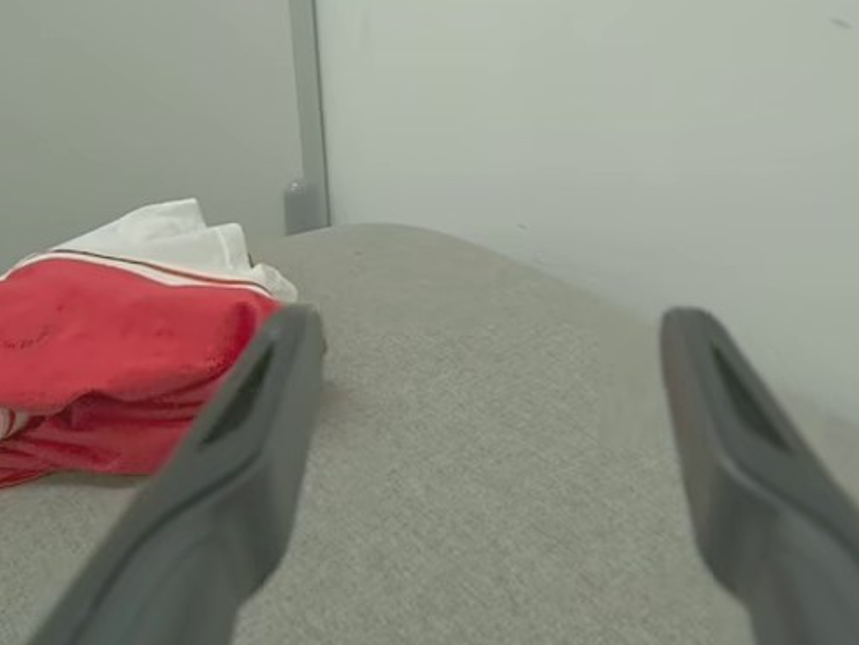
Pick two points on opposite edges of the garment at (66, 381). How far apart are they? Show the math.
Physical size ≈ 10.0 cm
Endpoints: (19, 262), (103, 473)
Apparent size = √((103 - 19)² + (473 - 262)²) = 227 px
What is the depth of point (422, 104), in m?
0.86
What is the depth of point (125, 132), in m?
0.86
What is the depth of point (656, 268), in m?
0.68
